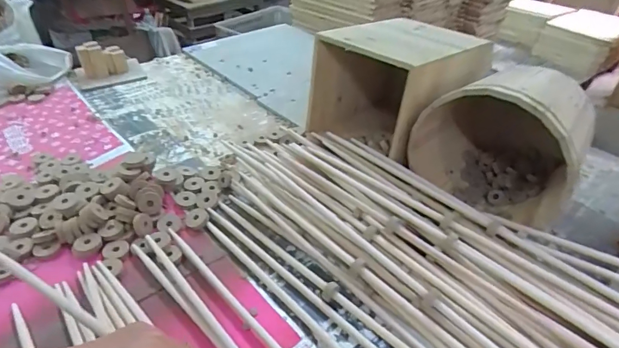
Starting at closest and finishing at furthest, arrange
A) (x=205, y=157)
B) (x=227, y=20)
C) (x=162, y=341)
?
(x=162, y=341) → (x=205, y=157) → (x=227, y=20)

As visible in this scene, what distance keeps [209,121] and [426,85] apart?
1.599 feet

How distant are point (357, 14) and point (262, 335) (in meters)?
1.059

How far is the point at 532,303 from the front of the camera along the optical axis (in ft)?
1.497

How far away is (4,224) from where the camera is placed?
0.592 m

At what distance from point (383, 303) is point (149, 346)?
296mm

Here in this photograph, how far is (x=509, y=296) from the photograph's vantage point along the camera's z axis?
1.506 feet

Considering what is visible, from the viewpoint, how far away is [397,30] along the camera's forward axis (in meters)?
0.696

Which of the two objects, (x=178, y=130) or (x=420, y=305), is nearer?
(x=420, y=305)

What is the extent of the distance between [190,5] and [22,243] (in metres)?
2.302

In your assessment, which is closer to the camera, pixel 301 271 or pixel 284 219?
pixel 301 271

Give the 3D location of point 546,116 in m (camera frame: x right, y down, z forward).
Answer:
(0.294, -0.071, 0.487)

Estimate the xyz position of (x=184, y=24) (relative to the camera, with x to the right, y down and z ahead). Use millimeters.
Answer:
(-844, -1009, 2655)

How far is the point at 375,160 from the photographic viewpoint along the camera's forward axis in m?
0.634

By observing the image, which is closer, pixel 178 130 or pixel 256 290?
pixel 256 290

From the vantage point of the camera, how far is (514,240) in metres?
0.516

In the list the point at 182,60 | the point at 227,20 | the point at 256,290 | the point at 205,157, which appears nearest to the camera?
the point at 256,290

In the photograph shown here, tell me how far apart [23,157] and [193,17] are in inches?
81.05

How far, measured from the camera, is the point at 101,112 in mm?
915

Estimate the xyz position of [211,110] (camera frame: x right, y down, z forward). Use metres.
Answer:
(-0.226, -0.147, 0.910)

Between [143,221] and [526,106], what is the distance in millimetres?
554

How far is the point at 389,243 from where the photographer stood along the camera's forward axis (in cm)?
51.3

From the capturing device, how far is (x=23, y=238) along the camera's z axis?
569 mm
